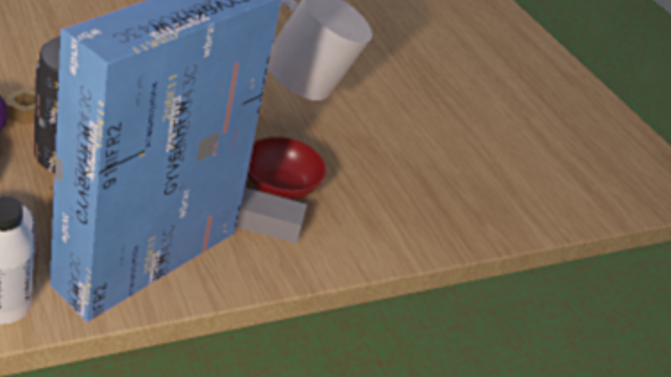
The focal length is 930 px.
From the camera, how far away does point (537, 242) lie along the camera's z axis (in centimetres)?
107.4

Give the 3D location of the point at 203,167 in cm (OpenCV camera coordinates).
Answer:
(-12.2, -2.0, 85.6)

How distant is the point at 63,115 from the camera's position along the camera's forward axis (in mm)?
739

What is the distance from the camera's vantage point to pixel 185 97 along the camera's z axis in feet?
2.530

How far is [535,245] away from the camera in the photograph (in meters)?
1.069

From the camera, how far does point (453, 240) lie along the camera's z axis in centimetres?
104.6

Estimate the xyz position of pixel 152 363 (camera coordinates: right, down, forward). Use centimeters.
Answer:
(-35.3, 33.7, 182.8)

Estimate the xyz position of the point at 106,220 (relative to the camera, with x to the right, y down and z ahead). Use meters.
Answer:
(-0.193, 0.027, 0.784)

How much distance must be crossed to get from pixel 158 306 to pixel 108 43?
0.294 m

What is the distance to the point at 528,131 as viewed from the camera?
1239mm

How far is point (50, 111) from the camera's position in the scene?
932 mm

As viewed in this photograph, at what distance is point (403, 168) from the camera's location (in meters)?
1.124

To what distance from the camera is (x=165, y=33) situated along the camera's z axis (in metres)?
0.717

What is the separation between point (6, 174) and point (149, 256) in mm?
217
